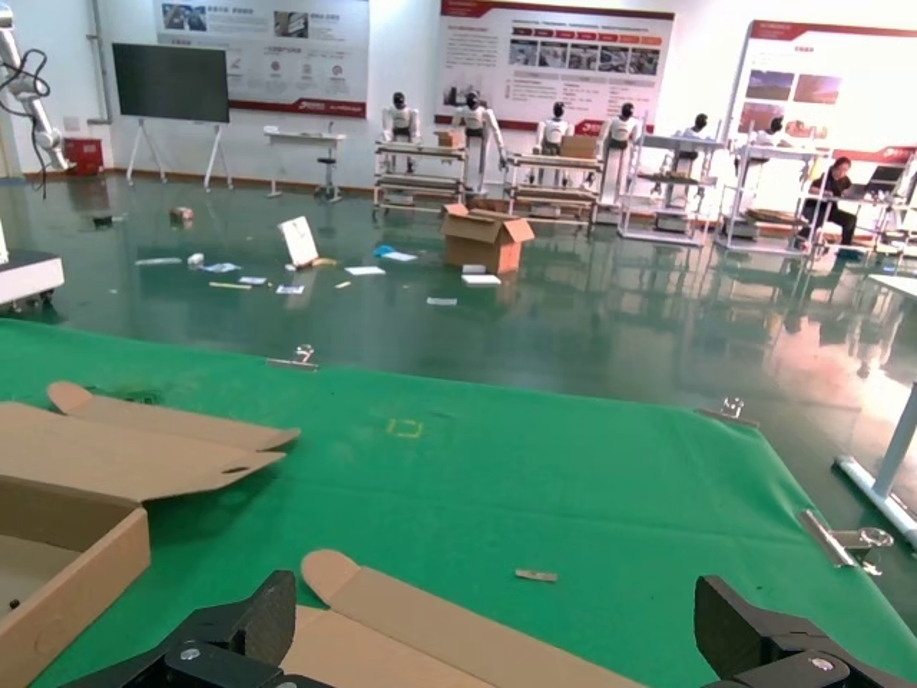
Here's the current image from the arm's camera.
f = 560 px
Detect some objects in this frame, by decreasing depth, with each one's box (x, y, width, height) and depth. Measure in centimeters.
- red box: [63, 138, 40, 38]; 663.8 cm
- white desk: [264, 126, 83, 72]; 649.5 cm
- black display screen: [112, 43, 117, 79]; 629.8 cm
- open cardboard box: [441, 204, 93, 70]; 426.3 cm
- white desk: [835, 275, 82, 274]; 199.1 cm
- metal binder clip: [798, 510, 96, 66]; 50.0 cm
- open cardboard box: [0, 383, 299, 305]; 43.5 cm
- open cardboard box: [282, 550, 357, 138]; 38.2 cm

